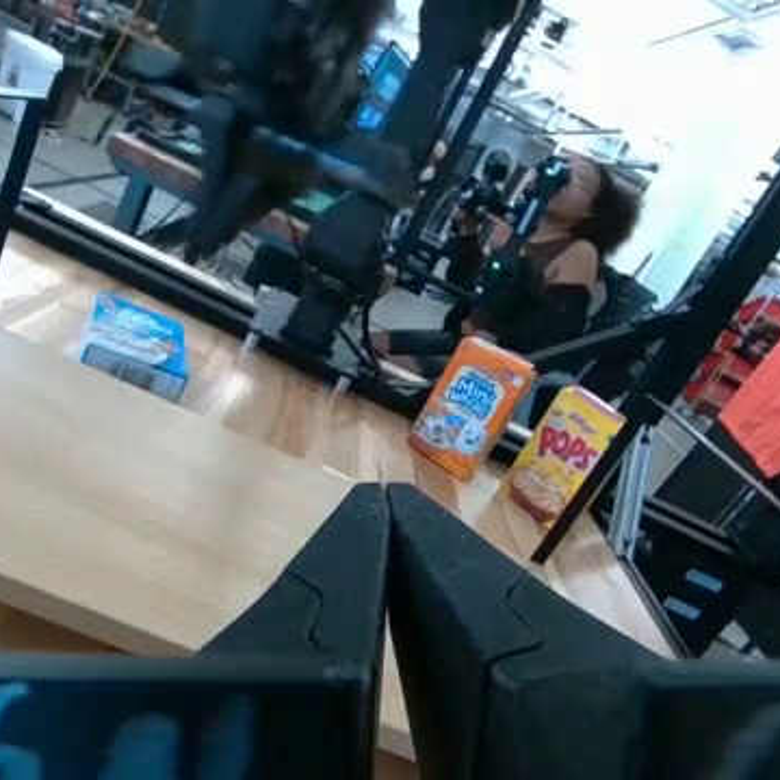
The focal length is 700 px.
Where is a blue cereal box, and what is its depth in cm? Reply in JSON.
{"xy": [133, 336], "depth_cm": 51.2}
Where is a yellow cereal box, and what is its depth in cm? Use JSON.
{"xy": [579, 423], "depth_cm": 66.7}
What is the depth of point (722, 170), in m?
4.432
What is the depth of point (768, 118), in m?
4.290
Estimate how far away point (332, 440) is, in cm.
62.6
